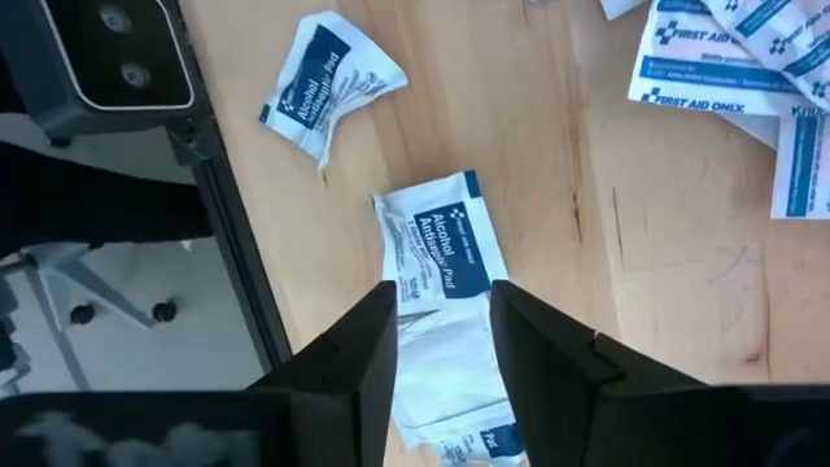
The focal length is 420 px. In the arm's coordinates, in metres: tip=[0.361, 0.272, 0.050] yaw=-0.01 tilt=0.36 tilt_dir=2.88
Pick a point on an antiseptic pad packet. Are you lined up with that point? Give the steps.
Antiseptic pad packet: at (435, 247)
Spot straight below the gripper: (487, 250)
Error right in the image ≈ -0.019 m
Error up in the image ≈ -0.001 m
Image right, in the arm's axes = (cos(yaw), sin(yaw)) = (cos(-0.01), sin(-0.01)) = (1.000, -0.010)
Image up, in the arm's axes = (-sin(yaw), cos(yaw)) = (0.010, 1.000)
Move = error right * image right + error up * image up = -0.019 * (1.000, -0.010) + (-0.001) * (0.010, 1.000) = (-0.019, -0.001) m
Goal = tip + move = (0.361, 0.272) + (-0.019, -0.001) = (0.342, 0.271) m
Length of the move = sqrt((-0.019)^2 + (-0.001)^2) = 0.019 m
Lined up (within 0.02 m)? 0.019 < 0.02, so yes
